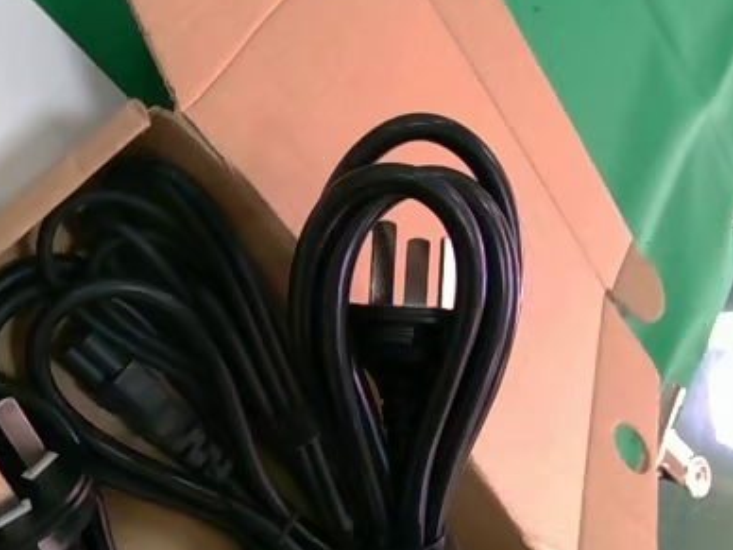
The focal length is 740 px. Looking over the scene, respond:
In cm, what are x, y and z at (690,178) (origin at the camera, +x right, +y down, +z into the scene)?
(21.5, -6.4, 49.3)

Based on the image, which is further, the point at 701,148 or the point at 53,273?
the point at 701,148

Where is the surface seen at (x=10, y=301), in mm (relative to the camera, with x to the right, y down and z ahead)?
(-97, 7, 200)

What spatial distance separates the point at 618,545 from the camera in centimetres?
32.0

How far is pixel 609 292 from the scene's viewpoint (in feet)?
1.361

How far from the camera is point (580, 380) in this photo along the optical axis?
0.354 metres

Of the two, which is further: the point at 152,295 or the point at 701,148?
the point at 701,148

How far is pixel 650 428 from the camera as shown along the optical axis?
38.6 cm

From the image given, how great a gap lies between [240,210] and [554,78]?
0.812 feet

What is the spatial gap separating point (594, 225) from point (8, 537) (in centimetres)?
32.7

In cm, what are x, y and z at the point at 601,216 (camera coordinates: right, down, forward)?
(13.1, -3.3, 41.6)

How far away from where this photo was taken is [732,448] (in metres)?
2.306

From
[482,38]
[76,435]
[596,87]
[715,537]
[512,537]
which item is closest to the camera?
[76,435]

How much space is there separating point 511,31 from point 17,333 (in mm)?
274

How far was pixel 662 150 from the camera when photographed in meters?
0.470

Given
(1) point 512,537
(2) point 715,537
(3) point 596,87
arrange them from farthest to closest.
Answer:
1. (2) point 715,537
2. (3) point 596,87
3. (1) point 512,537

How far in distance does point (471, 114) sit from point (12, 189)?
7.84 inches

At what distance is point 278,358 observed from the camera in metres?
0.233

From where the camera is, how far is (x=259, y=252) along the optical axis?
0.734 feet

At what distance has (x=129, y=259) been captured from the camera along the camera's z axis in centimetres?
21.1

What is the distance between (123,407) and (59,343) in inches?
1.05

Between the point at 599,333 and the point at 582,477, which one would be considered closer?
the point at 582,477
